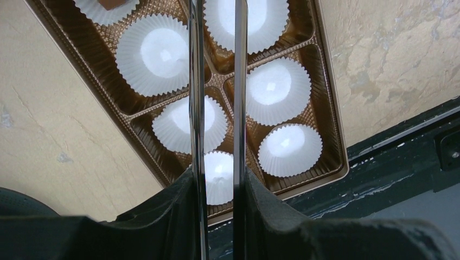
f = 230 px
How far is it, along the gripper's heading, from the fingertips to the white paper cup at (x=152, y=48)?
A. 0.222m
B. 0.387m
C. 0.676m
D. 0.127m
D. 0.127m
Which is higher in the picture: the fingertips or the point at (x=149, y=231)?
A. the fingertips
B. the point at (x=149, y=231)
A. the fingertips
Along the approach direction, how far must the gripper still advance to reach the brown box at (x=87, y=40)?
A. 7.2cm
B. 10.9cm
B. 10.9cm
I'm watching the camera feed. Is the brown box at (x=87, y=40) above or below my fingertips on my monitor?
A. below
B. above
B. above
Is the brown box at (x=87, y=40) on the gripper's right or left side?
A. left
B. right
A. left
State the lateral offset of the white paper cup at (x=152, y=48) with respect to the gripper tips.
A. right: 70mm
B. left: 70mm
B. left: 70mm
